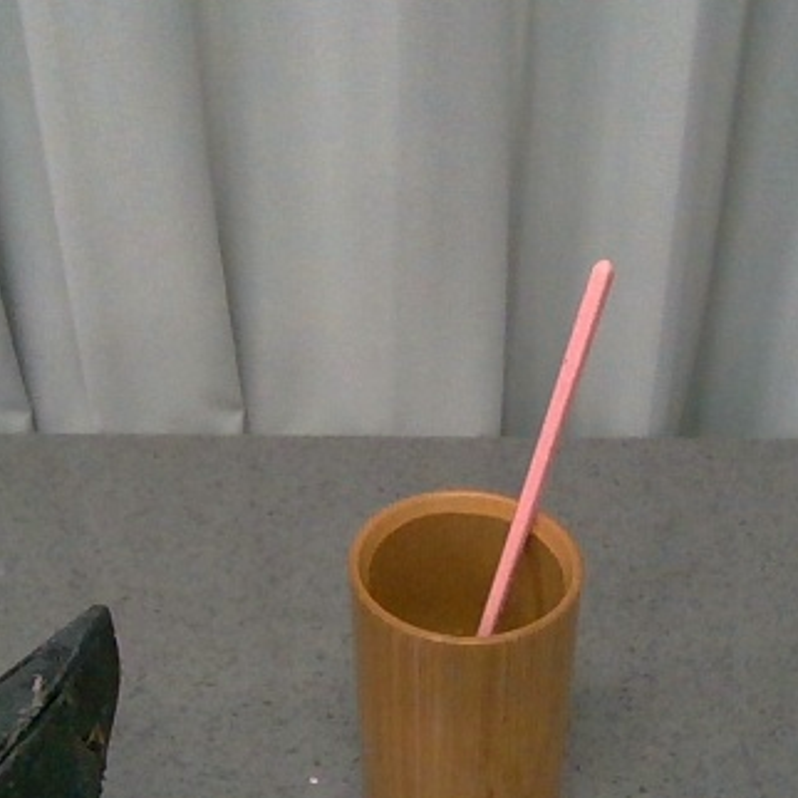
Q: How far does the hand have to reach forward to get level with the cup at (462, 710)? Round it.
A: 0.16 metres.
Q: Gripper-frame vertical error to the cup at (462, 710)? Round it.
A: Down by 0.18 metres.
